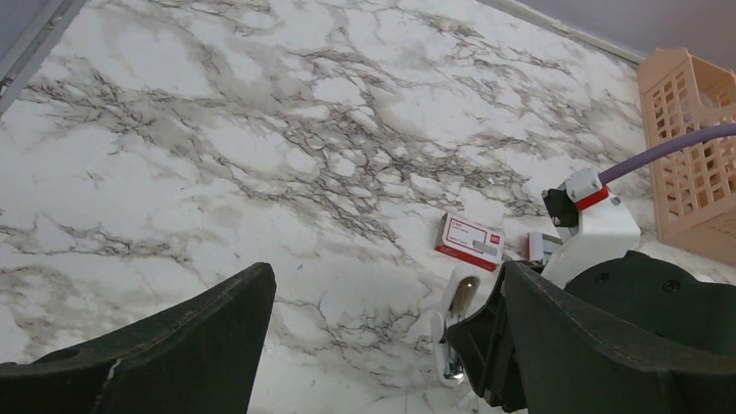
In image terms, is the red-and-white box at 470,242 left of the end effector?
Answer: no
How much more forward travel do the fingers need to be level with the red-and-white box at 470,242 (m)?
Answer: 0.190 meters
